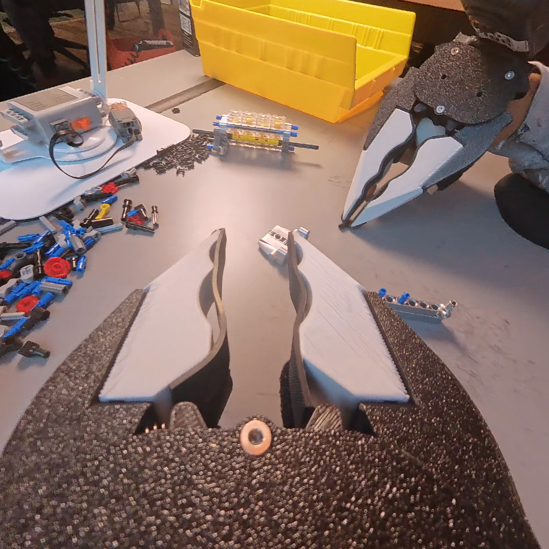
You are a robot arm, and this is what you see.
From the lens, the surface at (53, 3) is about 50.1 in away.
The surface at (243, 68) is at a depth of 16.3 in.
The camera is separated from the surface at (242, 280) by 8.5 in.
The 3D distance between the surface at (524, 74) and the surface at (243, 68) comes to 14.3 in.
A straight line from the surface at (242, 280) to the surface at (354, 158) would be 9.3 in long.
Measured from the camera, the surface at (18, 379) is 6.2 in away.
